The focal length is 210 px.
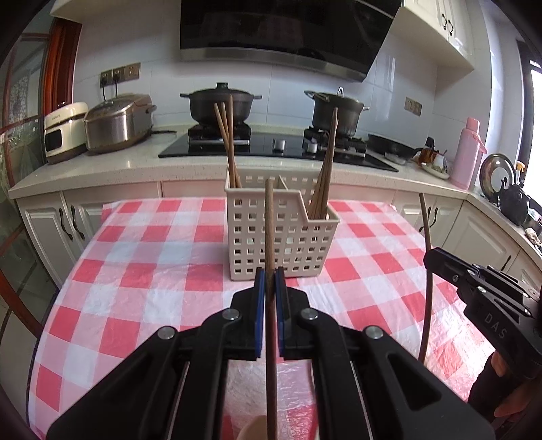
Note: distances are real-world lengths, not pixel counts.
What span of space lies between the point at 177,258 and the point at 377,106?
131.1cm

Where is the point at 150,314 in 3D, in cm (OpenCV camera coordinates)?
(-16.2, 12.3, 22.8)

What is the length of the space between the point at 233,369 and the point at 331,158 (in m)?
0.308

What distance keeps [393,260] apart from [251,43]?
95.7 centimetres

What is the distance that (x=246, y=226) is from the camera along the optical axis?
0.251 m

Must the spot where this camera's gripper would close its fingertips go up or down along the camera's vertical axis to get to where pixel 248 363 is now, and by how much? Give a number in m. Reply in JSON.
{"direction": "down", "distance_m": 0.123}

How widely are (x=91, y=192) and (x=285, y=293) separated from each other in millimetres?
642

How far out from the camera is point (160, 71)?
0.726m

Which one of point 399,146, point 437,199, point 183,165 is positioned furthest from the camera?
point 399,146

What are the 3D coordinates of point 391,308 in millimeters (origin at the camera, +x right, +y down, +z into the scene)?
(192, 136, 271)

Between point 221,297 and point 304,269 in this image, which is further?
point 304,269

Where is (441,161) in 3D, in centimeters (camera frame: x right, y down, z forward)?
(101.2, -36.2, 88.5)

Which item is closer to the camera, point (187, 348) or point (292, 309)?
point (187, 348)

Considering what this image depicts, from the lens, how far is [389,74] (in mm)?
893

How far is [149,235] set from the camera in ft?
1.212

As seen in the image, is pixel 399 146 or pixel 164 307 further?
pixel 399 146

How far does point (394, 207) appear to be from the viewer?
65.7cm

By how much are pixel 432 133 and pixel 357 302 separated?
5.215 feet

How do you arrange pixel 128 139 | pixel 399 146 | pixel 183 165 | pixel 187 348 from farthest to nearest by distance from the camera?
1. pixel 399 146
2. pixel 128 139
3. pixel 183 165
4. pixel 187 348

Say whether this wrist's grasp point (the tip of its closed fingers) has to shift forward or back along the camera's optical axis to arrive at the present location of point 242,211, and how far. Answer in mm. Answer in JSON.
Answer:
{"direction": "forward", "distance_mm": 108}

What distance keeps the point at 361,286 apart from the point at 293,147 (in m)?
0.536

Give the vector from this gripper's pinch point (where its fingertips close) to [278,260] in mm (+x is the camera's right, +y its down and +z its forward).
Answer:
(12, 18, 159)

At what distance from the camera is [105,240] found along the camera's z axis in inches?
13.14

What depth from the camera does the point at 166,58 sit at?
693mm

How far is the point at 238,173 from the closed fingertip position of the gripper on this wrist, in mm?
199

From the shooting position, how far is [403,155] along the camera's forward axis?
0.907 metres

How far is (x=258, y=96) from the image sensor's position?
0.686 meters
